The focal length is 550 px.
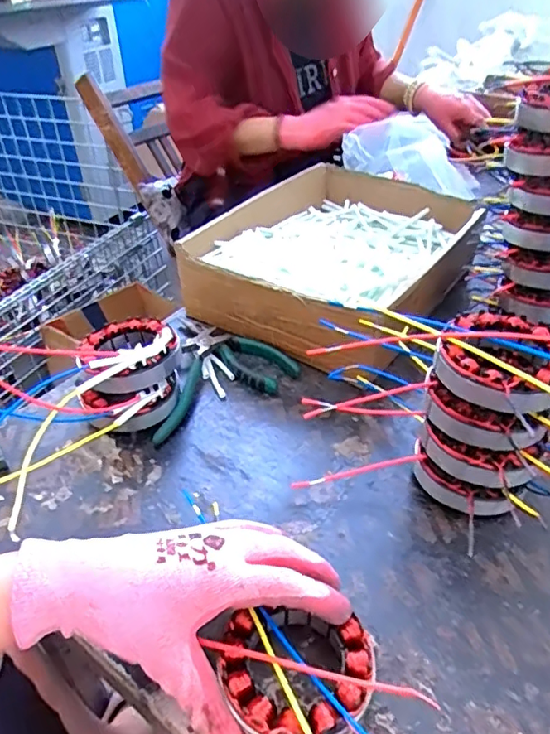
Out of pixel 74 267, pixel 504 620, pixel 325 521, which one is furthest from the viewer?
pixel 74 267

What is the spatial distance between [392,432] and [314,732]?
0.261m

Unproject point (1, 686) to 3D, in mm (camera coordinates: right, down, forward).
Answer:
(-159, 186, 319)

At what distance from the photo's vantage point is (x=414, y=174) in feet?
2.434

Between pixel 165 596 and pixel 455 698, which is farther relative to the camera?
pixel 455 698

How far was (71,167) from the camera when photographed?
1.348m

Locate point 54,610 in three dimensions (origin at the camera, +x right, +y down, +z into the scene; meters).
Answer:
(-0.109, 0.120, 0.271)

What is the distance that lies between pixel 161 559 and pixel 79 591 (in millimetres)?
43

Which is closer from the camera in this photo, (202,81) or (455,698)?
(455,698)

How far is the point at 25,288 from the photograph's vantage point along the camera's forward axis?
3.657 feet

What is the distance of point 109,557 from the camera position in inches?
11.68

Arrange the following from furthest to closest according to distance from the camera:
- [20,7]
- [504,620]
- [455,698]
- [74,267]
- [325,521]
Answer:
1. [20,7]
2. [74,267]
3. [325,521]
4. [504,620]
5. [455,698]

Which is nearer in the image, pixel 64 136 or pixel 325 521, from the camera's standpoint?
pixel 325 521

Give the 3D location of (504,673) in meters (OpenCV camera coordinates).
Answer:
(0.136, 0.182, 0.326)

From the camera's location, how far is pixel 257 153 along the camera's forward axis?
91.7 cm

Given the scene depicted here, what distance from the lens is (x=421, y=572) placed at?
1.249 ft

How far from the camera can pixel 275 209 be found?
0.686 metres

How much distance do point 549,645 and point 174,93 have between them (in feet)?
3.069

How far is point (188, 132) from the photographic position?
0.986 meters

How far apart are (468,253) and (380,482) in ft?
0.890

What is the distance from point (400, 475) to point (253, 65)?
0.780m

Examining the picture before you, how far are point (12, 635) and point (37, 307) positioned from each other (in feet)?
3.259

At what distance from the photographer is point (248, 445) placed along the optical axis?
473 millimetres
